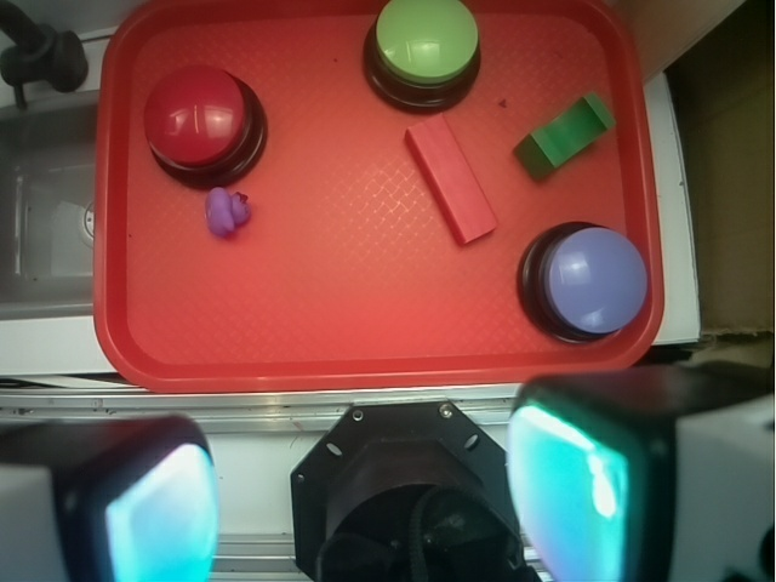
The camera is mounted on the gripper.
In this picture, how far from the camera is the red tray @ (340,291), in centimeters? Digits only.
29.5
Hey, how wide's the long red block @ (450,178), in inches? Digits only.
1.3
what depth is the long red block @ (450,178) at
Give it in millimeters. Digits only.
286
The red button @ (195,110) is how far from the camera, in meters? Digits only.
0.265
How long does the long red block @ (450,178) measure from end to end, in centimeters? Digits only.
9.3
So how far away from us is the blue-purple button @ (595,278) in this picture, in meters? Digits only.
0.261
